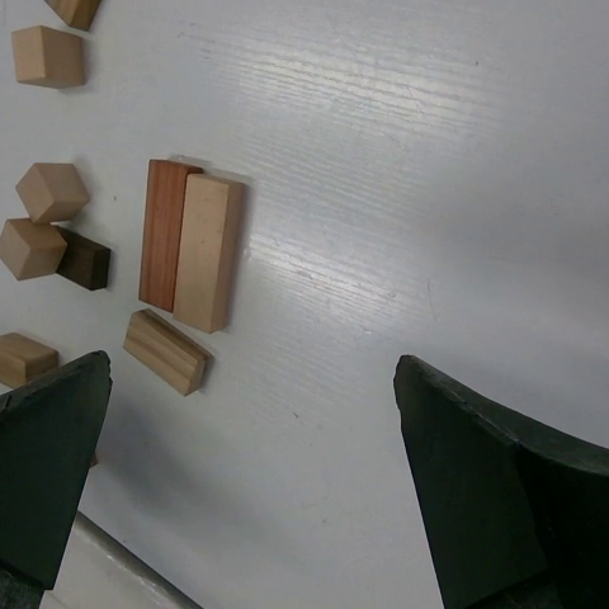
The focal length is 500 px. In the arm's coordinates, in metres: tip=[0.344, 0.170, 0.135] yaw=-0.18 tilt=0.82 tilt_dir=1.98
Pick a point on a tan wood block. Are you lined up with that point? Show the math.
Tan wood block: pixel (159, 345)
Going straight down, the gripper lands at: (387, 292)
Offset right in the image ≈ -0.142 m
Offset up in the image ≈ -0.046 m
Image right, in the arm's axes = (cos(yaw), sin(yaw)) = (cos(-0.18), sin(-0.18)) = (0.984, -0.179)
Image up, in the arm's axes = (-sin(yaw), cos(yaw)) = (0.179, 0.984)
Move = offset right × image right + offset up × image up = -0.142 × (0.984, -0.179) + (-0.046) × (0.179, 0.984) = (-0.148, -0.020) m
Target = tip + move = (0.344, 0.170) + (-0.148, -0.020) = (0.196, 0.150) m
Length of the move = √((-0.148)² + (-0.020)²) = 0.149 m
Lined up (within 0.02 m)? 0.149 ≥ 0.02, so no
